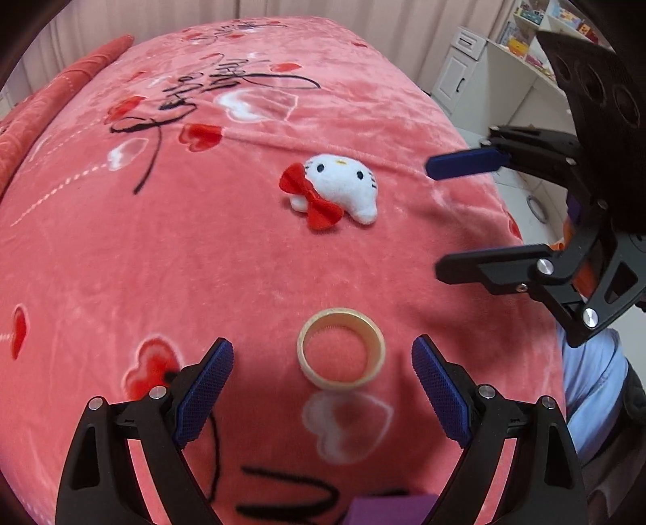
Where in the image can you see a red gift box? The camera can't see the red gift box from here.
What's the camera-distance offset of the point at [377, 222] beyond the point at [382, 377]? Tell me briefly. About 42 mm.
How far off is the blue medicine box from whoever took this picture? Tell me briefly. I can't spot any blue medicine box.
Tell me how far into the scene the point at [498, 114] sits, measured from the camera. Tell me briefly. Roughly 1122 mm.
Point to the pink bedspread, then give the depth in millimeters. [161, 250], 148 mm
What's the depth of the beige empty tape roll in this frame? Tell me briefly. The camera is 136 mm from the beige empty tape roll.
